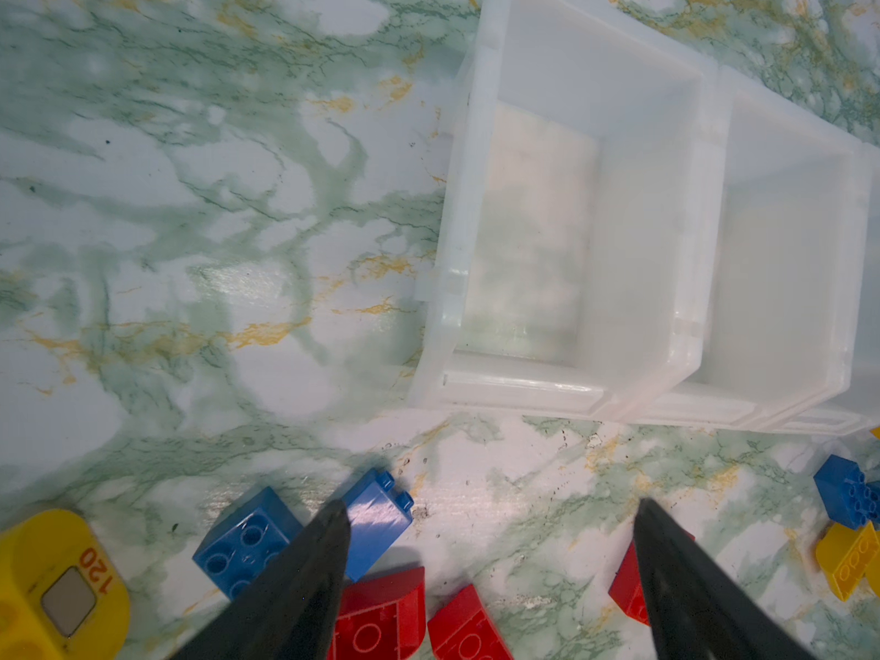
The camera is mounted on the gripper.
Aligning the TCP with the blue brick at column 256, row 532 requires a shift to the left.
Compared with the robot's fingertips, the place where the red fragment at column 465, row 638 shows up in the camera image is lower.
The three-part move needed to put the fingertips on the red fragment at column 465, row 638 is 12mm to the left, 157mm down and 44mm forward.
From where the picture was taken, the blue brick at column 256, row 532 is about 169mm away.
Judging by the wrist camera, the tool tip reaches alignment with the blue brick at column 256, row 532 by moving down.
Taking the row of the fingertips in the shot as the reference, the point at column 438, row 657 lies below it.
